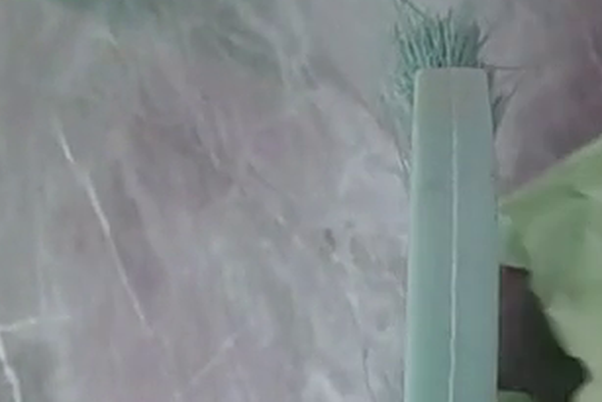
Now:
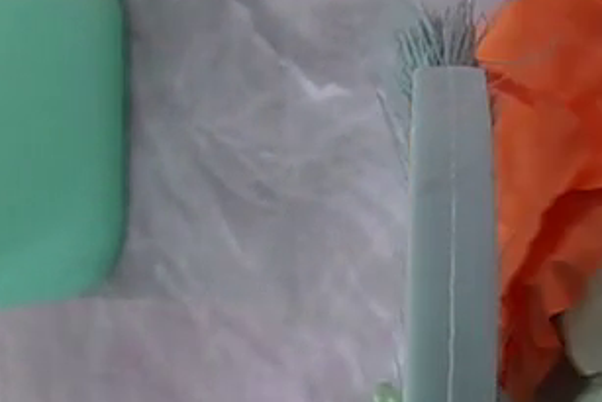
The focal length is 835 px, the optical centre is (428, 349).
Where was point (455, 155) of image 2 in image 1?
moved
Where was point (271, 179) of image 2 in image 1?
out of view
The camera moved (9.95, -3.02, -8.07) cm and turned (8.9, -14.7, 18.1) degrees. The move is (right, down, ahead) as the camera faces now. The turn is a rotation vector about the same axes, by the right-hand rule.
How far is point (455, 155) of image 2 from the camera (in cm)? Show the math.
Same point in image 1: it moved, so can't triangulate
Depth ≈ 9.1 cm
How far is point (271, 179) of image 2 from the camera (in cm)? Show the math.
Same point in image 1: out of view, so can't triangulate
Depth ≈ 30.2 cm
